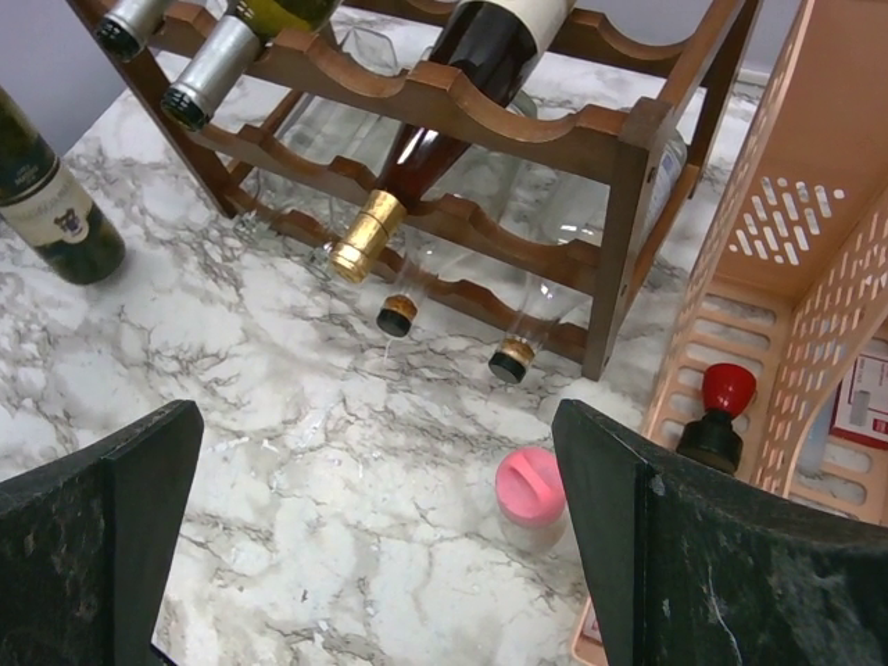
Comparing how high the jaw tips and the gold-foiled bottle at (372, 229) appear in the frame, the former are lower.
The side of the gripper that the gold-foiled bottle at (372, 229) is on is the left.
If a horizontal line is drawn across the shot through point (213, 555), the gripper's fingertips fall above it.
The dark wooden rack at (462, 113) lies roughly 9 inches from the fingertips.
